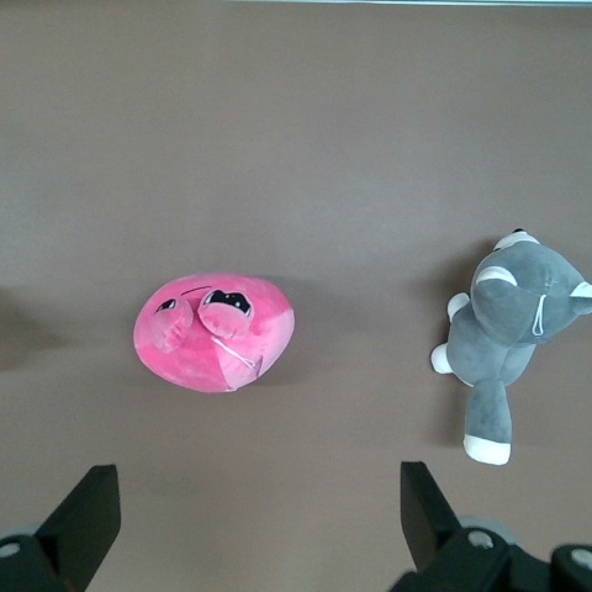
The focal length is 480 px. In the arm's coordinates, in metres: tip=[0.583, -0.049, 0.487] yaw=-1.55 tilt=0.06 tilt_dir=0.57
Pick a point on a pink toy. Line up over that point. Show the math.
Pink toy: pixel (212, 332)
Spot straight below the gripper: (289, 323)
Offset right in the picture ≈ -0.075 m
Offset up in the picture ≈ 0.005 m
Picture right, in the arm's axes = (cos(yaw), sin(yaw)) = (cos(-1.55), sin(-1.55)) = (0.021, -1.000)
Picture up, in the arm's axes = (-sin(yaw), cos(yaw)) = (1.000, 0.021)
Move = offset right × picture right + offset up × picture up = -0.075 × (0.021, -1.000) + 0.005 × (1.000, 0.021) = (0.003, 0.075) m
Goal = tip + move = (0.583, -0.049) + (0.003, 0.075) = (0.586, 0.026) m
Distance to move = √(0.003² + 0.075²) = 0.075 m
Lined up to begin with (within 0.02 m)? 0.075 ≥ 0.02, so no
